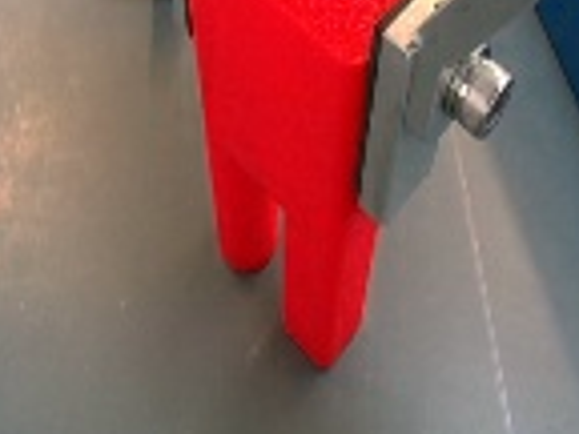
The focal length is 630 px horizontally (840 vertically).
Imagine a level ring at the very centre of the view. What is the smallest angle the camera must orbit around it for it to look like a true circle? 31 deg
